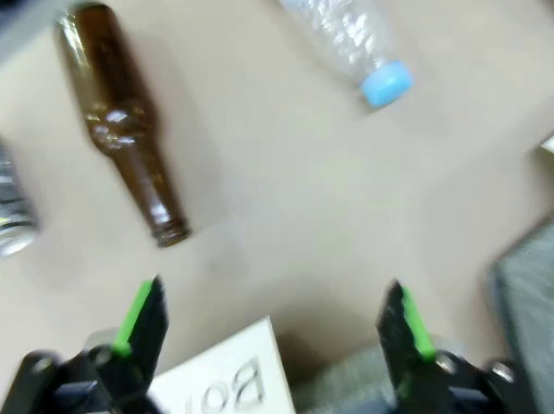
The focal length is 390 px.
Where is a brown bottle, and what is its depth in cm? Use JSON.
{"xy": [123, 121], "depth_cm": 22.9}
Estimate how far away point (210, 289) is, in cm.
24.9
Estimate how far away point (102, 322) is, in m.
0.252
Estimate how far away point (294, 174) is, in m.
0.253
